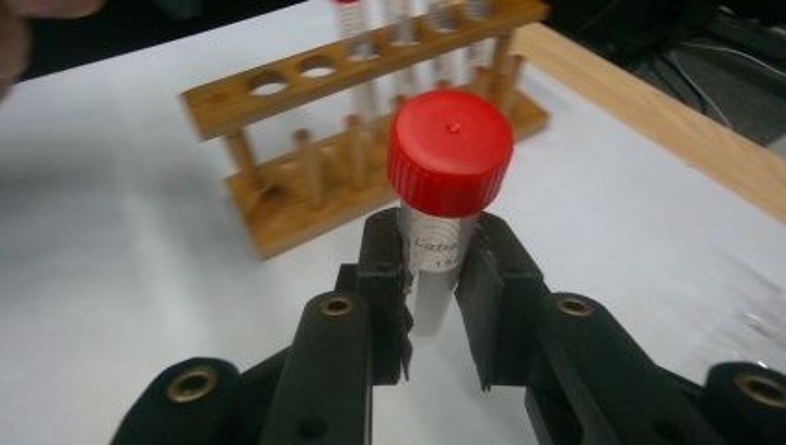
Prompt: How far back from the lens is the red cap at (451, 134)?
Options: 12.5 centimetres | 8.3 centimetres | 18.8 centimetres | 5.5 centimetres
Response: 5.5 centimetres

Prompt: Judging by the image, how wide do you think the red cap at (451, 134) is?
Response: 1.6 centimetres

